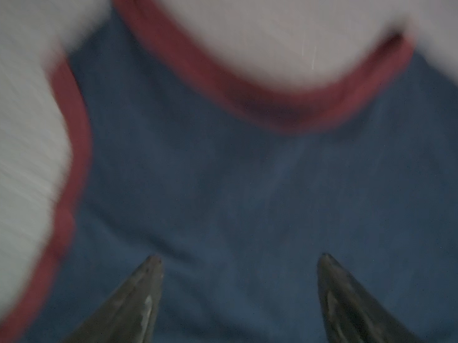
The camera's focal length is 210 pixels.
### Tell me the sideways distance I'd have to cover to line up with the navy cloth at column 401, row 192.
Right by 16.9 centimetres.

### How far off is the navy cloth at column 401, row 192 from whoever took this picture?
21.0 centimetres.

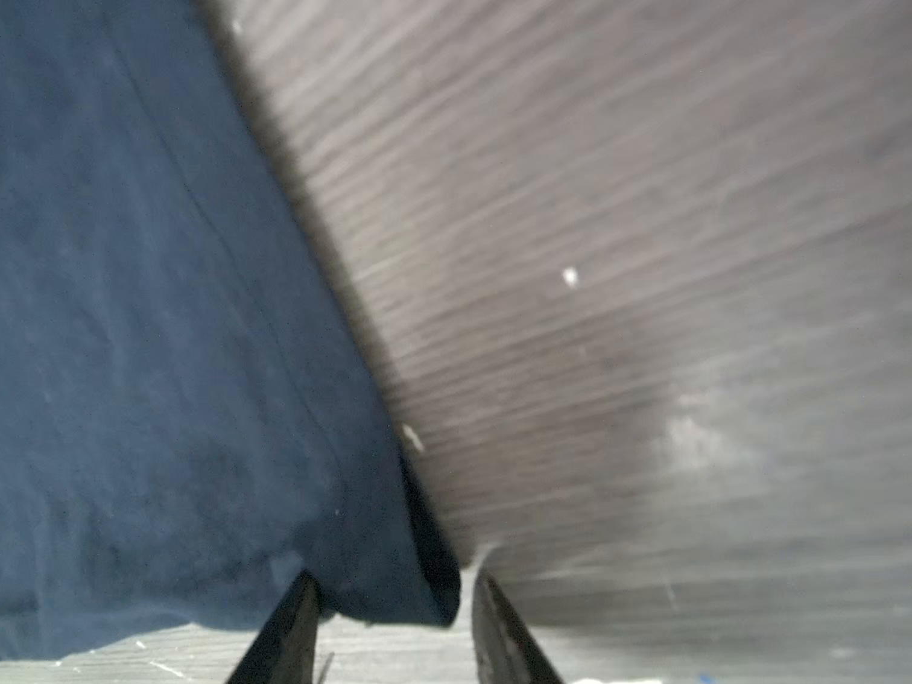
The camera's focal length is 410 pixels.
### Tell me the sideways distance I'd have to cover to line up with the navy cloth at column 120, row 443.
Left by 6.5 centimetres.

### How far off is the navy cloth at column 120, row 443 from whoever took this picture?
9.6 centimetres.

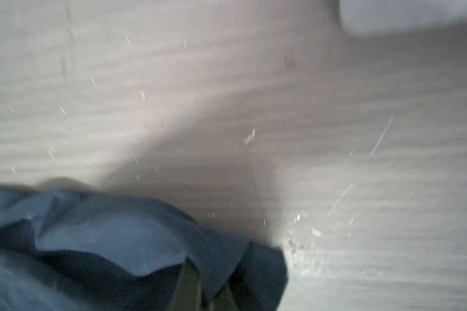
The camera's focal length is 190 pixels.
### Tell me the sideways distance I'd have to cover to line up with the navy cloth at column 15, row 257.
Left by 19.4 centimetres.

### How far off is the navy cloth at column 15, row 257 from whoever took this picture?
18.1 centimetres.

